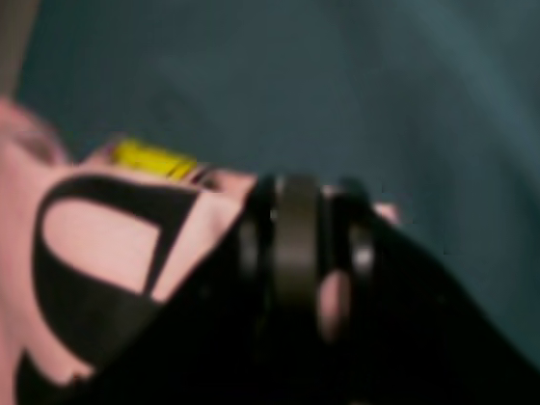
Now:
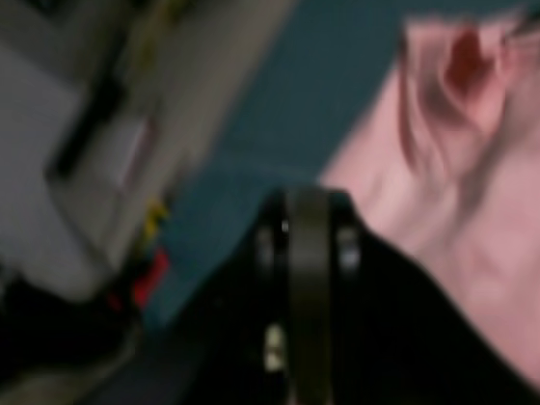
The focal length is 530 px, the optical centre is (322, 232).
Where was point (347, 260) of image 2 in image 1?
on the gripper
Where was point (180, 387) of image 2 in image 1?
on the gripper
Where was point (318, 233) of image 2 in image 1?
on the gripper
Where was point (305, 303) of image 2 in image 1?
on the gripper
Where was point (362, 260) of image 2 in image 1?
on the gripper
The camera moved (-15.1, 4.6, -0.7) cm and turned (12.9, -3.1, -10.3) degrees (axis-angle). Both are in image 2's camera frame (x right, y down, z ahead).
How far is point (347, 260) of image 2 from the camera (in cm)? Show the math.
Same point in image 1: it moves with the camera, so can't triangulate
Depth by eye ≈ 8.9 cm
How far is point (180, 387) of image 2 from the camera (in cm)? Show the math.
Same point in image 1: it moves with the camera, so can't triangulate
Depth by eye ≈ 6.3 cm
